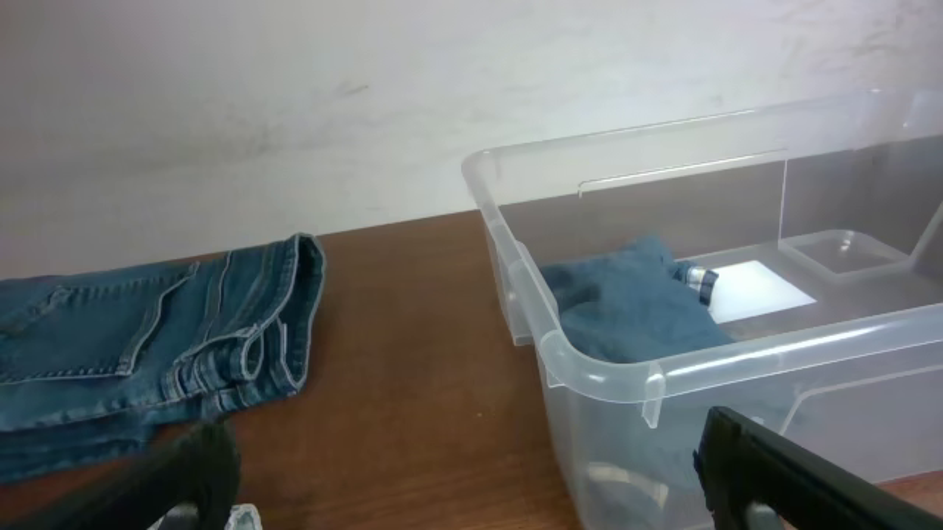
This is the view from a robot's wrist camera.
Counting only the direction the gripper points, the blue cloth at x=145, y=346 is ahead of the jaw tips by 9 in.
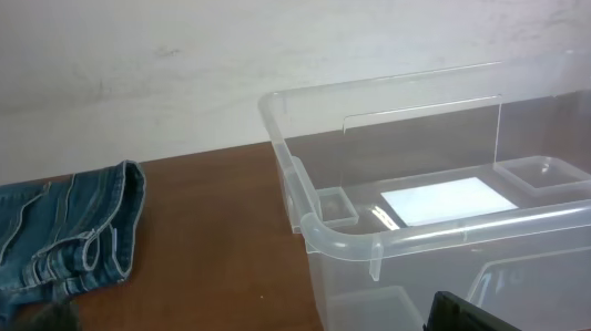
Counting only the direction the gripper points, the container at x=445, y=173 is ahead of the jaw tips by 14 in.
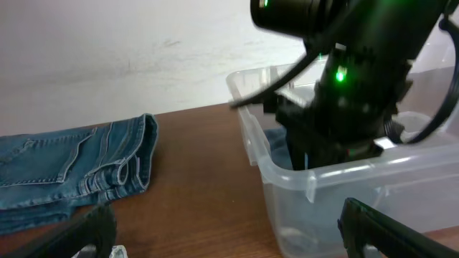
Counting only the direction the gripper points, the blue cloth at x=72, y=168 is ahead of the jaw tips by 9 in.
